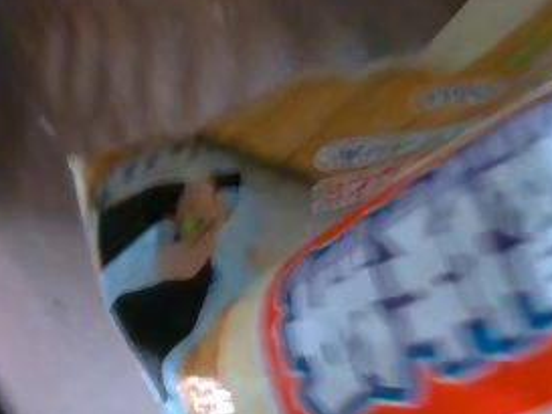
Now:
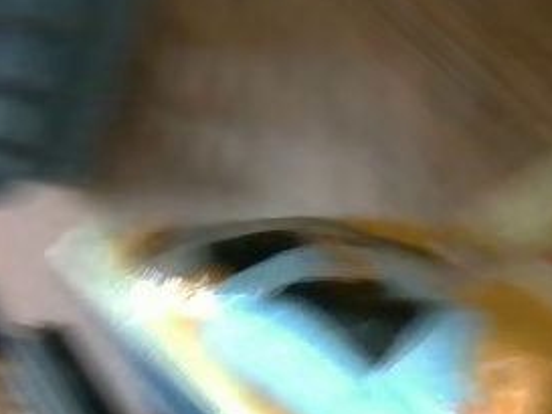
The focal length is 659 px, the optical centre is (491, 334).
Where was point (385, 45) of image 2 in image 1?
[283, 28]
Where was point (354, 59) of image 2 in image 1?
[244, 51]
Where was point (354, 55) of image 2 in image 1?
[243, 45]
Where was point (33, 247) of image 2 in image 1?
out of view
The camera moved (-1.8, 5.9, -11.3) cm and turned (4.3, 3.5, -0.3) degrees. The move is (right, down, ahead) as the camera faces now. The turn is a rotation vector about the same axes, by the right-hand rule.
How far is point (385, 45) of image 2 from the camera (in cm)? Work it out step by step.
Same point in image 1: (283, 28)
Lens distortion: small
With the camera's turn undone = (283, 28) rotated by (-4.3, -3.5, 0.3) degrees = (247, 79)
Parallax in x = 247 - 385 = -138 px
Pixels from centre = 247 - 491 = -244 px
Depth = (focal length * move right - pixels from centre * move ahead) / parallax = (659 * (-1.8) - (-244) * (-11.3)) / (-138) = (-1186.2 - 2757.2) / (-138) = -3943.4 / (-138) = 28.6 cm
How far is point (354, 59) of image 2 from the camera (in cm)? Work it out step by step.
Same point in image 1: (244, 51)
Lens distortion: small
With the camera's turn undone = (244, 51) rotated by (-4.3, -3.5, 0.3) degrees = (206, 100)
Parallax in x = 206 - 354 = -148 px
Pixels from centre = 206 - 491 = -285 px
Depth = (focal length * move right - pixels from centre * move ahead) / parallax = (659 * (-1.8) - (-285) * (-11.3)) / (-148) = (-1186.2 - 3220.5) / (-148) = -4406.7 / (-148) = 29.8 cm
